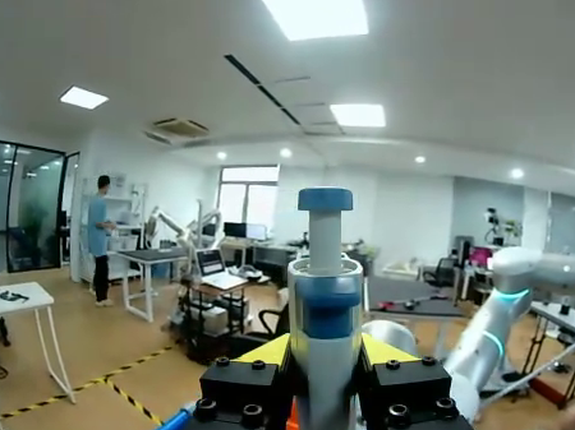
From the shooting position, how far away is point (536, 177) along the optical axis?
3.33 meters

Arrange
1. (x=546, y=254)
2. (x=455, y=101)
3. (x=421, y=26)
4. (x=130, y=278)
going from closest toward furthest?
(x=546, y=254), (x=421, y=26), (x=455, y=101), (x=130, y=278)

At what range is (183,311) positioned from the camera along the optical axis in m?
2.82

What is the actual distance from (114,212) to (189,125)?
200.8 centimetres

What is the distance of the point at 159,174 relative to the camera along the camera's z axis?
5014 mm

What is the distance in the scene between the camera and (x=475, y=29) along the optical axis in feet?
3.72

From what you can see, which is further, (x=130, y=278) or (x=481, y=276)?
(x=130, y=278)

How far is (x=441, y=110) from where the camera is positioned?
2.46 m

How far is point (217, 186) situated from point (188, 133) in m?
2.33

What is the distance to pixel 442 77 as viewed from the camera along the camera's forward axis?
184.0cm

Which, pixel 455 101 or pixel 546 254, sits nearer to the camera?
pixel 546 254

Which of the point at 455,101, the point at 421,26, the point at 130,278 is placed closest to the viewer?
the point at 421,26

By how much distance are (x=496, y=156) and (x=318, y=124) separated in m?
2.65

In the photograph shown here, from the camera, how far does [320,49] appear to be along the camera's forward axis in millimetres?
1840

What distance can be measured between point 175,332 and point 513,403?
3322mm

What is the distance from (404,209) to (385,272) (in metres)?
1.92

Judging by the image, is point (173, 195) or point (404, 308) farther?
point (173, 195)

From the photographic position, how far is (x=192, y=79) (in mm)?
2406

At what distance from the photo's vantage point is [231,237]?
605.8cm

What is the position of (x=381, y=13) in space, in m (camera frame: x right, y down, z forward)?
(0.534, -1.310, 1.301)

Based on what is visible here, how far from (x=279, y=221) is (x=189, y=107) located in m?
3.29

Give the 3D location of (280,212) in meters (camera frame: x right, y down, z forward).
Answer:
(-0.151, -0.055, 5.848)

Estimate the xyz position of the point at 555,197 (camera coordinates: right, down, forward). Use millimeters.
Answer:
(5670, -546, 3685)
